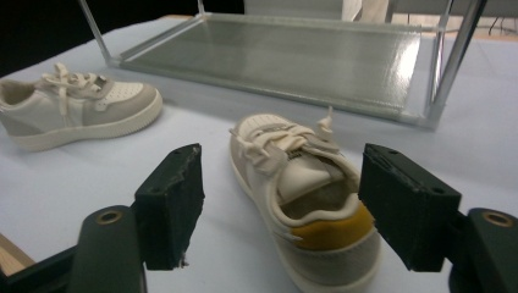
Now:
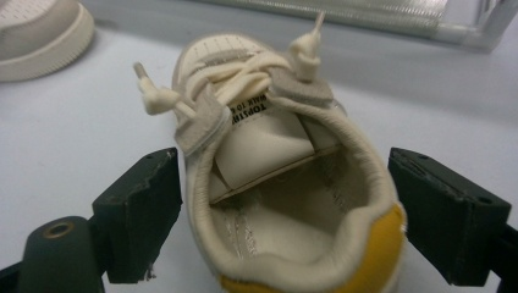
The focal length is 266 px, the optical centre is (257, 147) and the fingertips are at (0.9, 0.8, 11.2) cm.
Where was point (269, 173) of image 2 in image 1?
[305, 190]
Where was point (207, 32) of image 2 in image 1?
[249, 111]
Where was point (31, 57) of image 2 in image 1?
[121, 123]
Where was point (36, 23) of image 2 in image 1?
[130, 101]
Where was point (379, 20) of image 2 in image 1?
[362, 108]
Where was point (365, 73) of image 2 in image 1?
[356, 141]
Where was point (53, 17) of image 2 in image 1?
[142, 97]
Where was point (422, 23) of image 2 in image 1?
[390, 111]
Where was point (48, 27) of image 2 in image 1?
[137, 103]
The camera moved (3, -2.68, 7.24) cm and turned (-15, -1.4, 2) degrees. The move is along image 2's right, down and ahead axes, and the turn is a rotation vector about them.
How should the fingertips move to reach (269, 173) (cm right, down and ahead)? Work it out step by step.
Same point in image 1: (305, 190)
Lens distortion: small
With the camera's turn undone = (305, 190) rotated by (15, 1.4, -2) degrees = (312, 118)
Parallax in y = 118 - 173 = -55 px
Pixels from centre = 118 - 147 = -29 px
Depth = (focal length * move down - pixels from centre * move ahead) / parallax = (266 * (-2.68) - (-29) * 7.24) / (-55) = (-712.88 - (-209.96)) / (-55) = -502.92 / (-55) = 9.1 cm
Right of the camera = (x - centre x) * depth / focal length = (269 - 257) * 9.1 / 266 = 0.4 cm
Down from the camera = (y - centre y) * depth / focal length = (173 - 147) * 9.1 / 266 = 0.9 cm
From the fingertips = (right, down, depth) - fingertips = (0.4, 0.9, 9.1) - (0.9, 0.8, 11.2) = (-0.5, 0.1, -2.1) cm
Between the fingers? yes
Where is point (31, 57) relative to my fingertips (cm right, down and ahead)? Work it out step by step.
Same point in image 1: (121, 123)
Lens distortion: small
With the camera's turn undone = (121, 123) rotated by (15, 1.4, -2) degrees = (120, 55)
Parallax in x = 120 - 31 = 89 px
Pixels from centre = 120 - 257 = -137 px
Depth = (focal length * move right - pixels from centre * move ahead) / parallax = (266 * 3 - (-137) * 7.24) / 89 = (798 - (-991.88)) / 89 = 1789.88 / 89 = 20.1 cm
Right of the camera ≈ -17.3 cm
Down from the camera ≈ -6.8 cm
From the fingertips = (right, down, depth) - fingertips = (-17.3, -6.8, 20.1) - (0.9, 0.8, 11.2) = (-18.2, -7.6, 8.9) cm
Between the fingers? no
